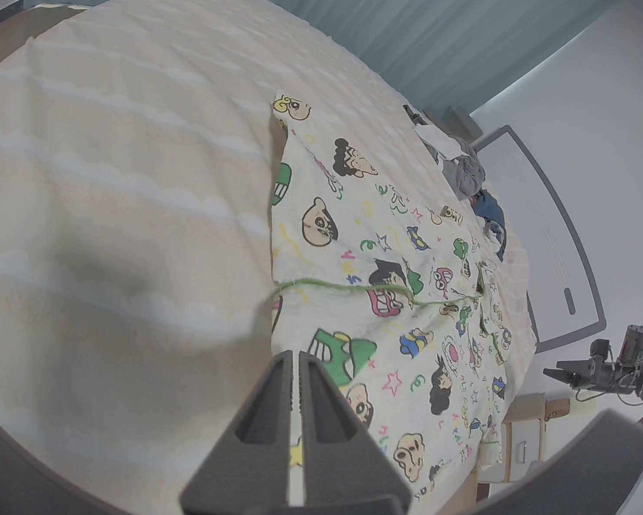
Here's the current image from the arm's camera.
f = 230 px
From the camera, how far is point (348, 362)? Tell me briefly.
Approximately 120 mm.
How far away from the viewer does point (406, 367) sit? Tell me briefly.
Estimated at 194 mm.
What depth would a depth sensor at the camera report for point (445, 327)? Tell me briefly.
Maybe 276 mm.
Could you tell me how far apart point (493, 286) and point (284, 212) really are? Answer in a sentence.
The distance is about 552 mm.
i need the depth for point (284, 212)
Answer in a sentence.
The depth is 180 mm.
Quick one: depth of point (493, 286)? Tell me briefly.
Roughly 482 mm.
